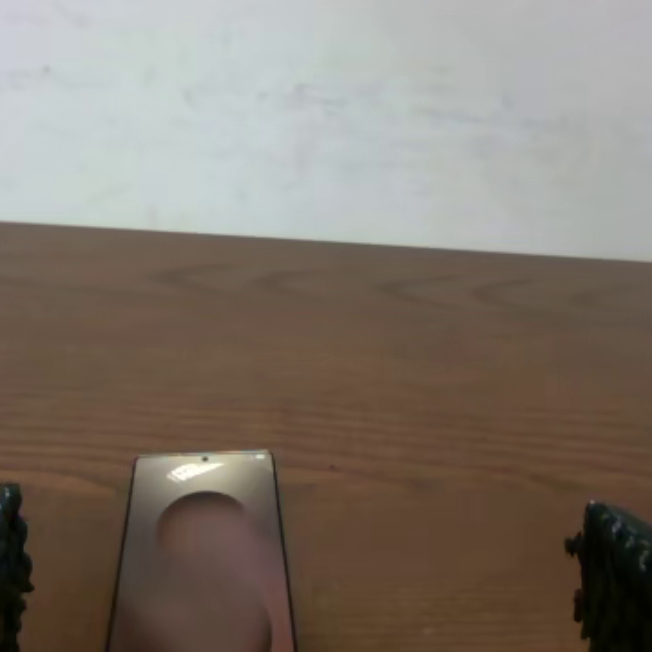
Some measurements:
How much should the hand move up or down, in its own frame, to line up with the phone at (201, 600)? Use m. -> down: 0.151 meters
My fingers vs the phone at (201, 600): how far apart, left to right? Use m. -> left: 0.051 meters
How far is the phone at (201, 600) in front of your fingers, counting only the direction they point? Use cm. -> 10.9 centimeters
